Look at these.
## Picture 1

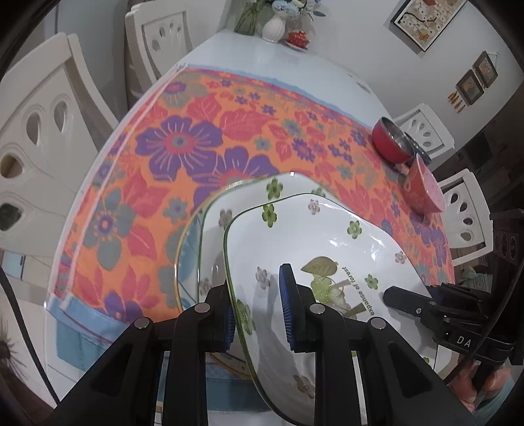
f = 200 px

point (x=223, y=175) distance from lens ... 22.8 cm
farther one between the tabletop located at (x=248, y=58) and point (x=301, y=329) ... the tabletop located at (x=248, y=58)
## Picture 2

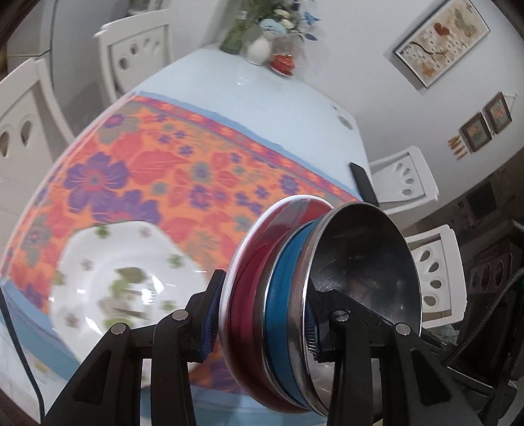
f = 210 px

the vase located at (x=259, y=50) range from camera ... 68.1 cm
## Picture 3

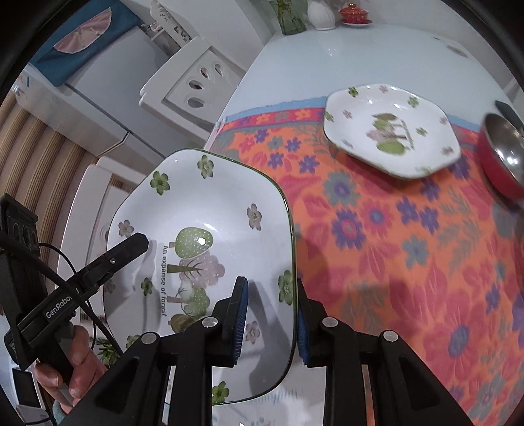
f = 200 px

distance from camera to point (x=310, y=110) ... 28.3 cm
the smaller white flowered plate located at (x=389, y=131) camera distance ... 21.2 cm
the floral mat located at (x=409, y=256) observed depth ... 17.0 cm
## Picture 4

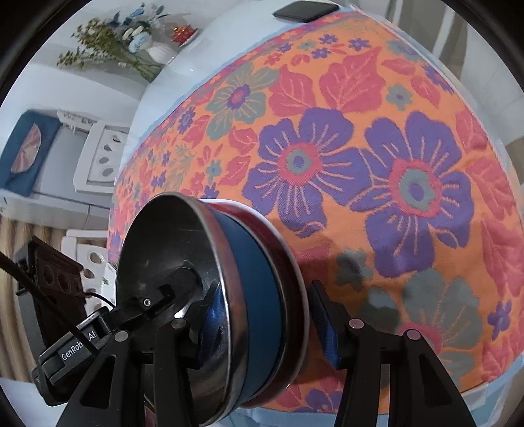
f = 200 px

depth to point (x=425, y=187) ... 10.1 cm
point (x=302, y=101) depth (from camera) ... 16.6 cm
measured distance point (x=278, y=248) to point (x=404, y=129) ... 13.1 cm
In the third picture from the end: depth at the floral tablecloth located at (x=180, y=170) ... 33.7 cm
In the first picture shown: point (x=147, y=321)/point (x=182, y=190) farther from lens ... point (x=182, y=190)
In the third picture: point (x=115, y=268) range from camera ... 12.8 cm
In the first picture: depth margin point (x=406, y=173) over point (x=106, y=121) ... 14.8 cm
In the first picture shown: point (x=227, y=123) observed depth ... 27.1 cm
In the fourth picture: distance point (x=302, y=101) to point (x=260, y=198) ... 10.8 cm
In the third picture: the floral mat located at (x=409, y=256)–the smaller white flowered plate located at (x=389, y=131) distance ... 17.0 cm
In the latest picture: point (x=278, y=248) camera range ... 10.0 cm
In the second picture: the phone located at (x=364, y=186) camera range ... 60.0 cm
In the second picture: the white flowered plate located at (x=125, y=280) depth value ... 20.6 cm
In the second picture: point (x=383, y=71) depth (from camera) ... 71.0 cm
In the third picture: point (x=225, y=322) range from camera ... 8.1 cm
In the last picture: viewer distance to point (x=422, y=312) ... 9.3 cm
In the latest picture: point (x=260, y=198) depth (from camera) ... 17.8 cm
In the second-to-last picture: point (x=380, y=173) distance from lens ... 20.6 cm
